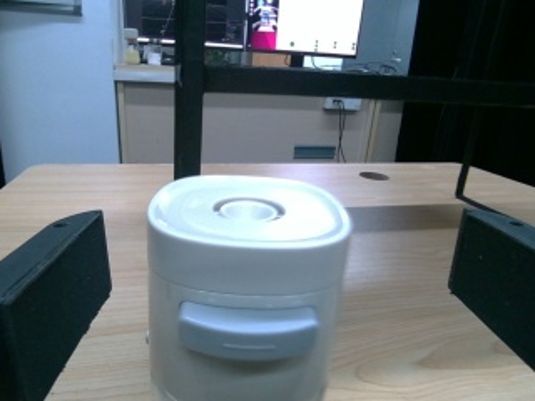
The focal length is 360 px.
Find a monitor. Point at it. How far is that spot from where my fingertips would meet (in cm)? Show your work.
Where the fingertips would meet: at (270, 224), depth: about 11.4 cm
Monitor: at (295, 27), depth: about 191.1 cm
Forward = object depth - fingertip depth = 191.1 - 11.4 = 179.7 cm
Right of the fingertips: about 28.5 cm
Down from the fingertips: about -92.4 cm
Total distance = sqrt(forward^2 + right^2 + down^2) = sqrt(179.7^2 + 28.5^2 + (-92.4)^2) = 204.1 cm
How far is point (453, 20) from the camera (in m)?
1.440
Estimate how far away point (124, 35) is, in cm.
151.7
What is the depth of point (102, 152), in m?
1.585
